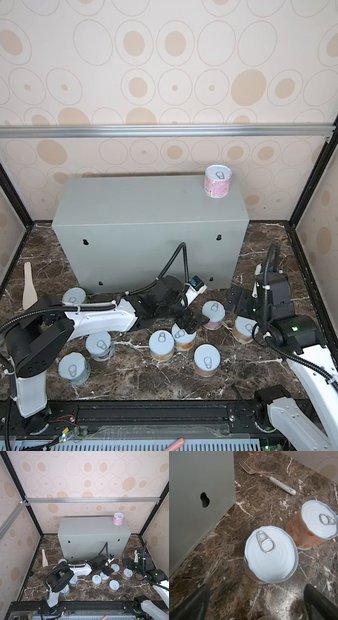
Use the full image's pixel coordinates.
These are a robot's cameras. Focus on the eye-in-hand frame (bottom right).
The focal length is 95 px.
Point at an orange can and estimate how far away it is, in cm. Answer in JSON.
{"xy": [320, 521], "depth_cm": 16.6}
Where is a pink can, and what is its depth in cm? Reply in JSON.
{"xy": [270, 553], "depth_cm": 12.9}
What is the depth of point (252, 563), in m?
0.120
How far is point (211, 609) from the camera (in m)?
0.143
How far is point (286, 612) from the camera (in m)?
0.157
